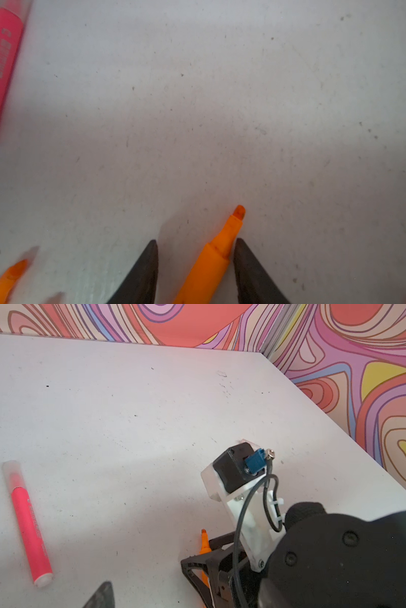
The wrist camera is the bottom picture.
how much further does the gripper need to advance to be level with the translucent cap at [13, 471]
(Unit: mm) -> 177 mm
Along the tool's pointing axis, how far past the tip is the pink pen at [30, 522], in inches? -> 5.1 in
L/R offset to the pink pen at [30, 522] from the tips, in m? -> 0.155 m to the left
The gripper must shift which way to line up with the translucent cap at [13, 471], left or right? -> Left
